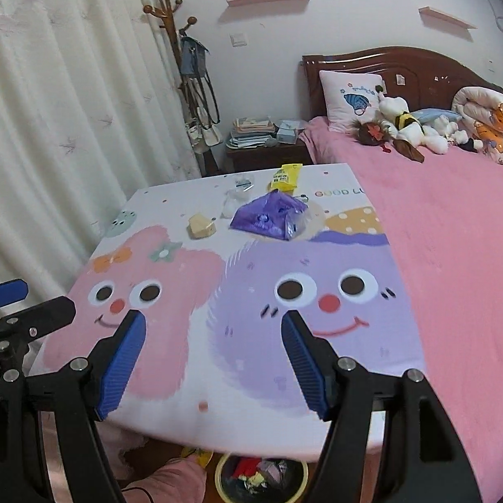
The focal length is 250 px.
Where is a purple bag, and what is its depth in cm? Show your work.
Pixel: (268, 214)
Edges: (241, 206), (307, 221)
Size in the image = sqrt((307 - 241)**2 + (221 - 206)**2) = 68 px
Real size ~ 13.1 cm
Depth = focal length * real size / size in the image = 250 * 13.1 / 68 = 48.2 cm
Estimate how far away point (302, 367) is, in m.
0.089
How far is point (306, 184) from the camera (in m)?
0.592
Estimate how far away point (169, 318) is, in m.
0.405
